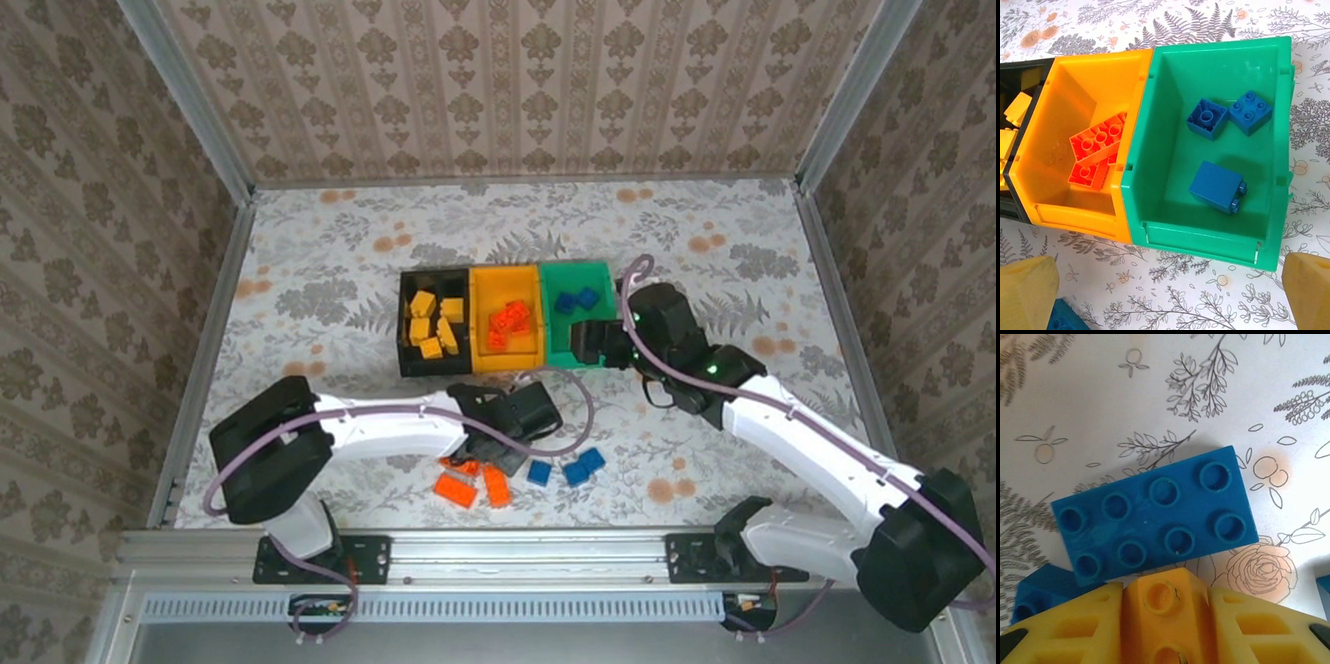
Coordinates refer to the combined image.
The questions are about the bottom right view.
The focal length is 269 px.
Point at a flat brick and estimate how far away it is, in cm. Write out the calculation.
Pixel: (1154, 516)
Opposite edges: (1065, 544), (1245, 493)
Size in pixels = √((1245 − 1065)² + (544 − 493)²) = 187 px
True size ≈ 6.2 cm
Depth = focal length × true size / size in pixels = 269 × 6.2 / 187 = 8.9 cm
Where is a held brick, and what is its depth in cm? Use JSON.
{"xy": [1163, 626], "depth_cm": 7.3}
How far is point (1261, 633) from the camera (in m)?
0.072
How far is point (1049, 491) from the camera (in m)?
0.111
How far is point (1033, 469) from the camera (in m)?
0.111
